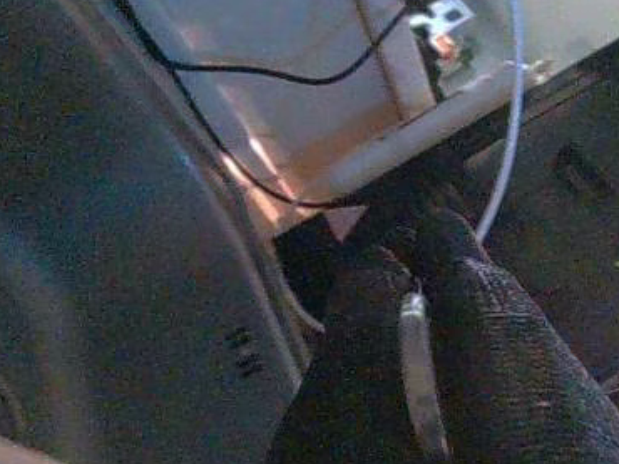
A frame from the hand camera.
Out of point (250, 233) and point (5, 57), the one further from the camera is point (250, 233).
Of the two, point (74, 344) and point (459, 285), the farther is point (74, 344).
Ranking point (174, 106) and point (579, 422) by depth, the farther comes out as point (174, 106).
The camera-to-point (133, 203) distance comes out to 21.7 inches.
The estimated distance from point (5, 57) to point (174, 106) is 5.6 inches.
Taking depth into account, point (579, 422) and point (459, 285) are 0.8 inches apart.
